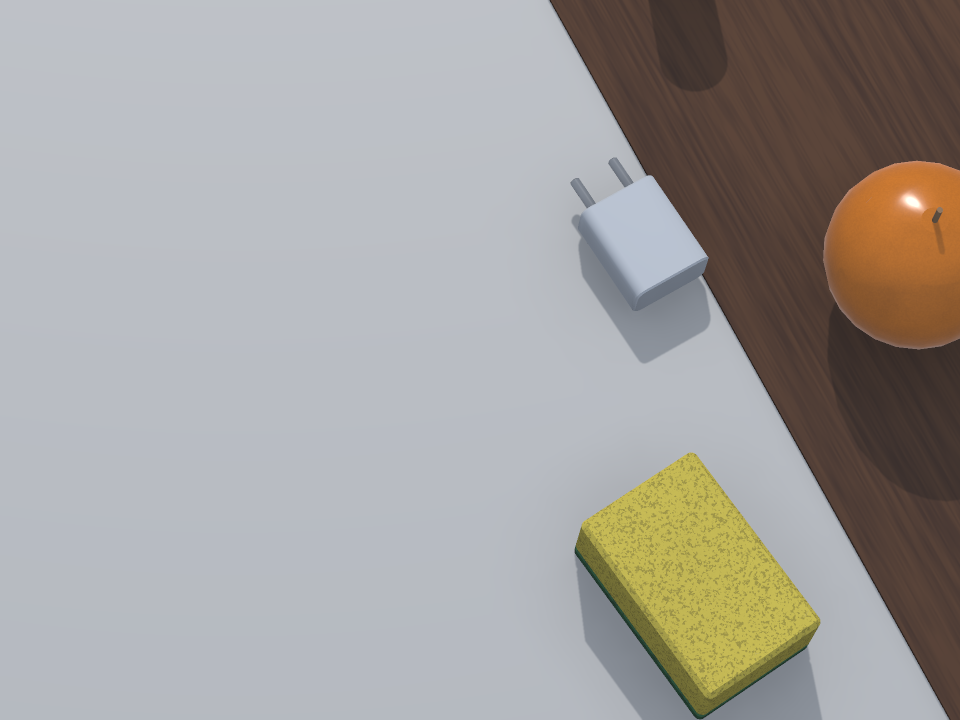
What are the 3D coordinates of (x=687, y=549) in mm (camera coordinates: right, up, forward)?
(82, -75, 1232)

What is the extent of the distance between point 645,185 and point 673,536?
159 mm

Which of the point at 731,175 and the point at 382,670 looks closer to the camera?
the point at 382,670

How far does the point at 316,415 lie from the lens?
1.280 metres

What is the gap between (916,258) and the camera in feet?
4.085

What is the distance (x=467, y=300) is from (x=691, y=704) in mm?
196

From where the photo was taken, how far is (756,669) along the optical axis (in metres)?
1.220

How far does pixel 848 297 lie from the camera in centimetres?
126.6

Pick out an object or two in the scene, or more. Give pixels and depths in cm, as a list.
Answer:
- sponge (696, 585): 122.7 cm

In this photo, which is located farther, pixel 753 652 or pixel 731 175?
pixel 731 175

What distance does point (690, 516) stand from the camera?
1237mm

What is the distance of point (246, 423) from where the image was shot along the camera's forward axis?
1.277 meters

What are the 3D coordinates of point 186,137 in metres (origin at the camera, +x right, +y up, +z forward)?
(-0.125, 0.095, 1.322)

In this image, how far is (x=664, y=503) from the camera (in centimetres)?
123.9

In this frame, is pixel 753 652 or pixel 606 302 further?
pixel 606 302

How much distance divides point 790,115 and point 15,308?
1.118 feet

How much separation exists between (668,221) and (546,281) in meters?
0.057

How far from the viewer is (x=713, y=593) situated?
1.226m
